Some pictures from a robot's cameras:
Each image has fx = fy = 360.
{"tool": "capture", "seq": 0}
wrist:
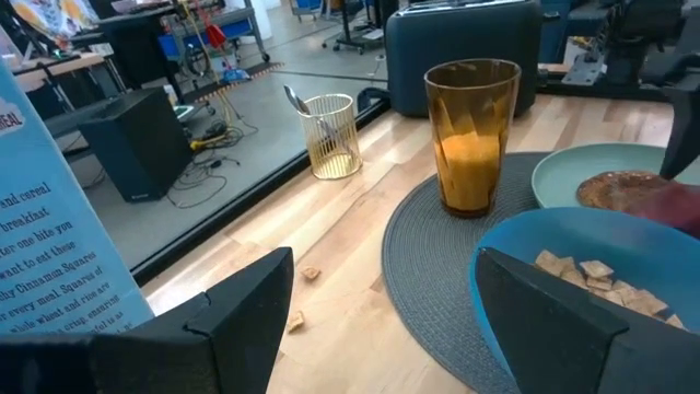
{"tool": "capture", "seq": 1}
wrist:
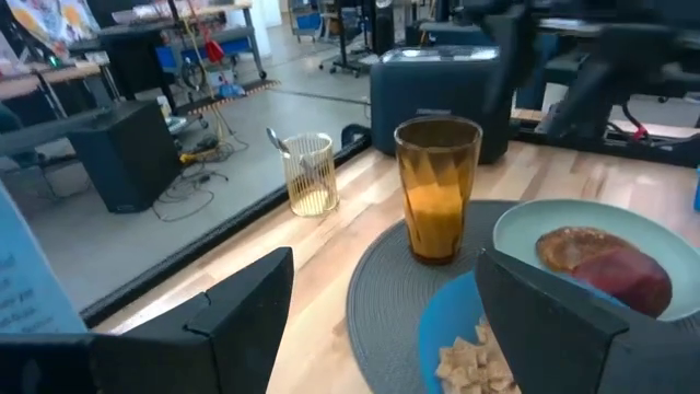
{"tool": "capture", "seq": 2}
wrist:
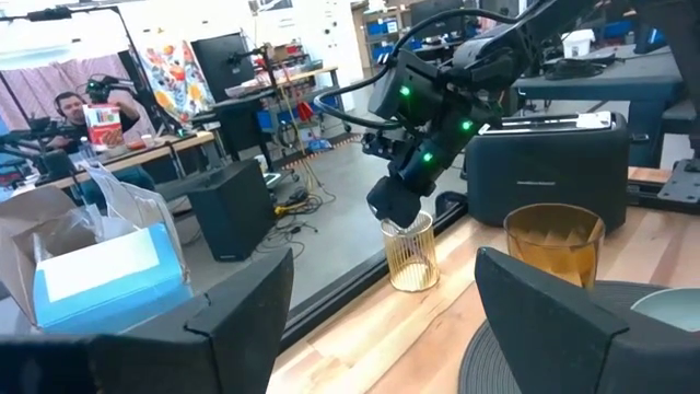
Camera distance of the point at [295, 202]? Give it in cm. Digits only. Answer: 325.7
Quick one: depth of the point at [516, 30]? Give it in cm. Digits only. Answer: 35.5
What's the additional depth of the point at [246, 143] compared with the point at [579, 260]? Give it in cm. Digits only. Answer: 336.4
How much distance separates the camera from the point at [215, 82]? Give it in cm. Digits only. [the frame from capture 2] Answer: 341.9
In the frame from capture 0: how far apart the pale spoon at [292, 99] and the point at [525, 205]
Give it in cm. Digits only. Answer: 32.2
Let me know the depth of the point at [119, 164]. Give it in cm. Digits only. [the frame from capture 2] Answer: 239.5
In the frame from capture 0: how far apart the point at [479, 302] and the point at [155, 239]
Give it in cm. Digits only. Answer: 210.6
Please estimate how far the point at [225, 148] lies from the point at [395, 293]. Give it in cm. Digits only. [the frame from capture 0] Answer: 279.2
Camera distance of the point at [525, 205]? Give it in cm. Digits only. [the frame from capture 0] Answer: 41.5
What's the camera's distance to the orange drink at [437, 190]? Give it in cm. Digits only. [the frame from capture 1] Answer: 36.8
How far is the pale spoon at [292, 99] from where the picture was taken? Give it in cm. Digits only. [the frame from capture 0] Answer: 47.3
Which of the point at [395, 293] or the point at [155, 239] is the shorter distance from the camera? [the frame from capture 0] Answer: point at [395, 293]
